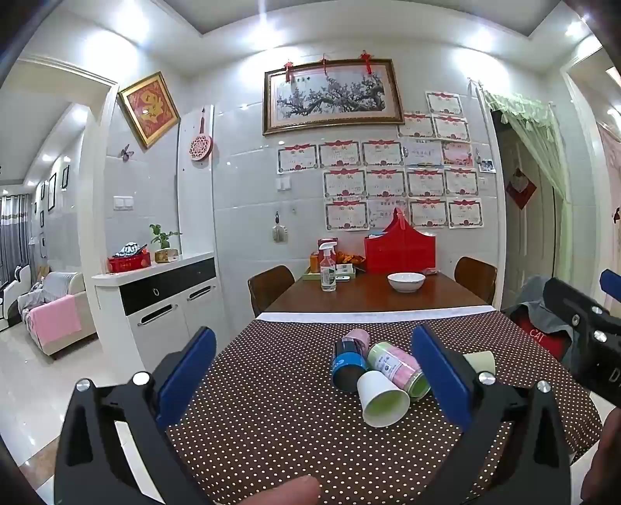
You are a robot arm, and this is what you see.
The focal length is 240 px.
Is the spot at <351, 326> in front of the spot at <439, 243>, as seen from the camera? Yes or no?
Answer:
Yes.
Is the spot at <224, 328> in front of the spot at <486, 191>, as seen from the camera? Yes or no?
Answer:
No.
Is the spot at <498, 329> in front of the spot at <339, 119>, as seen from the camera? Yes or no?
Answer:
Yes.
How far is it from the spot at <486, 191> over to the spot at <351, 326>? In cm, please.
Answer:
Around 143 centimetres.
Are the camera and the spot at <172, 88> separated by more than 300 centimetres? Yes or no?
Answer:
No.
I'm wondering how far the spot at <172, 88> is from the spot at <439, 243>. In cm, please.
Answer:
Around 246 centimetres.
what is distance between the spot at <498, 329> and the spot at <339, 119>
In cm, please.
Answer:
Around 150 centimetres.
